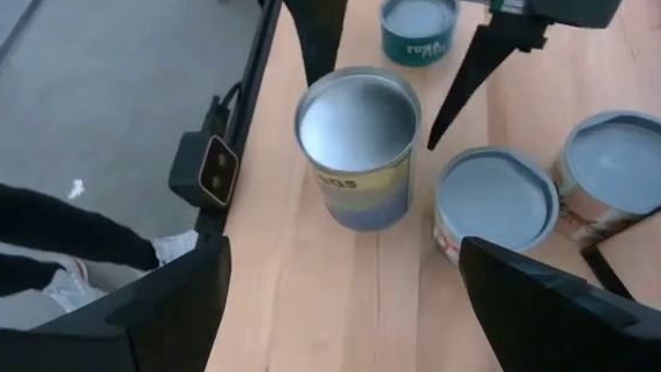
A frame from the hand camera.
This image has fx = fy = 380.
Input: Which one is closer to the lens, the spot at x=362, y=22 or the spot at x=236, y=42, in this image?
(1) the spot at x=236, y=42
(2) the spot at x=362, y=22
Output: (2) the spot at x=362, y=22
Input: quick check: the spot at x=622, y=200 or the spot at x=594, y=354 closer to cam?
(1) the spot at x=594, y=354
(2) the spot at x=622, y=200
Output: (1) the spot at x=594, y=354
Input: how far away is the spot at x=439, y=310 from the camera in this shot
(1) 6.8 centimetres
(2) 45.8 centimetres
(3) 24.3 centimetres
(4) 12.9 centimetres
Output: (3) 24.3 centimetres
